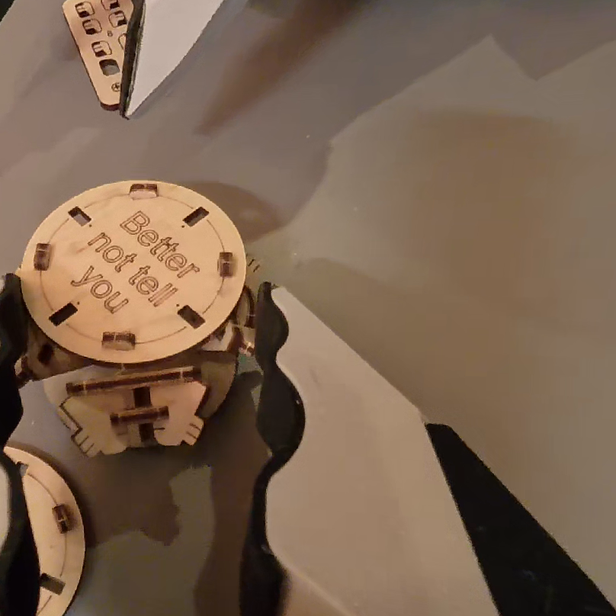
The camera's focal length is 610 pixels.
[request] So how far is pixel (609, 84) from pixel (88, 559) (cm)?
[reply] 23.0 centimetres.
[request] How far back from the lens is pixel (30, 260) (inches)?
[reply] 5.3 inches.
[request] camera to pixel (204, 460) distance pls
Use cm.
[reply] 16.0 centimetres.
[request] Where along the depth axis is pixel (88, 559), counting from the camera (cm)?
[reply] 14.1 centimetres.
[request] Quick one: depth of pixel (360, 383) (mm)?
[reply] 105 millimetres.
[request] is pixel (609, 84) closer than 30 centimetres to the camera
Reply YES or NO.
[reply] YES.
